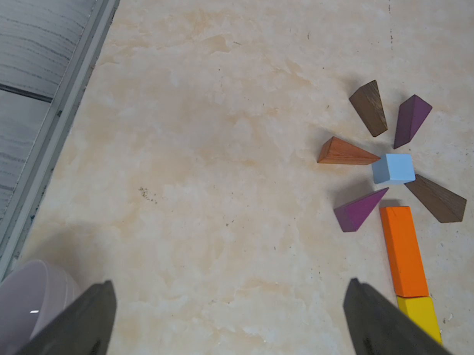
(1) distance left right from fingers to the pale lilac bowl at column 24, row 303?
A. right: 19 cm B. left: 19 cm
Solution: B. left: 19 cm
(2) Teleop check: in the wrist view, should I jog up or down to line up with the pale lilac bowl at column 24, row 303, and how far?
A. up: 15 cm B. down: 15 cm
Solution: B. down: 15 cm
